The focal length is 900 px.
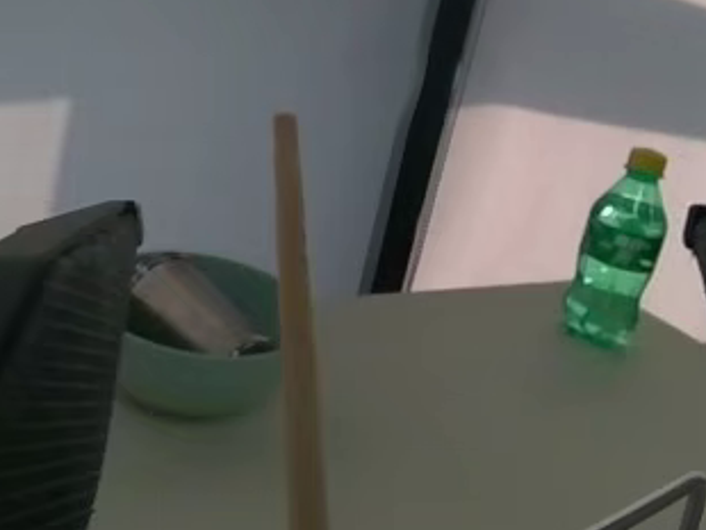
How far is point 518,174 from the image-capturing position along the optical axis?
41.09 inches

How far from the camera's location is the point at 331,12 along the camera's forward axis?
2.740 ft

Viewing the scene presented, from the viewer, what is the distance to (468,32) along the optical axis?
0.901 m

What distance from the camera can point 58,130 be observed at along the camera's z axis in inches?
28.74

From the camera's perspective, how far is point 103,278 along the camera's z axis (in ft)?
0.292

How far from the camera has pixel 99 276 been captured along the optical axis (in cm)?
8.7

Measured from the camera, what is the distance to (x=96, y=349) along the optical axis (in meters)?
0.087

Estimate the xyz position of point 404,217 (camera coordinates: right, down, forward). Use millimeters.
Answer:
(54, -52, 966)

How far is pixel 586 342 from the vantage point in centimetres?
72.8

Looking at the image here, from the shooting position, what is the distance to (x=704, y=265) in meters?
0.103
